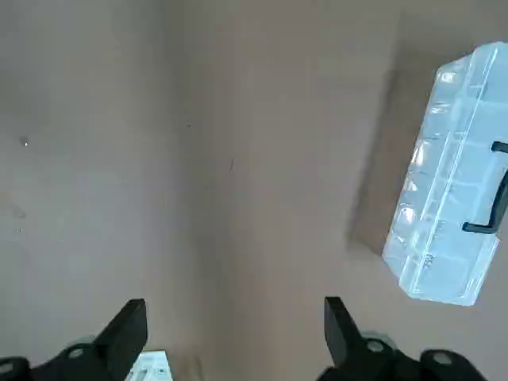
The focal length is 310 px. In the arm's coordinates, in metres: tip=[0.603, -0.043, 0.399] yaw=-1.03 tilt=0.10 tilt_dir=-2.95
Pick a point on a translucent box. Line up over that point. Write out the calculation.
Translucent box: at (441, 241)
Spot straight below the gripper: (258, 177)
Gap right in the image ≈ 0.281 m
Gap up in the image ≈ -0.087 m
Image right, in the arm's axes = (cos(yaw), sin(yaw)) = (cos(-1.03), sin(-1.03)) = (0.515, -0.857)
Image up, in the arm's axes = (-sin(yaw), cos(yaw)) = (0.857, 0.515)
Move = gap right × image right + gap up × image up = 0.281 × (0.515, -0.857) + (-0.087) × (0.857, 0.515) = (0.070, -0.286) m
Goal = tip + move = (0.603, -0.043) + (0.070, -0.286) = (0.673, -0.329) m
Distance to move = √(0.070² + (-0.286)²) = 0.294 m
Lined up before moving (within 0.02 m)? 0.294 ≥ 0.02, so no
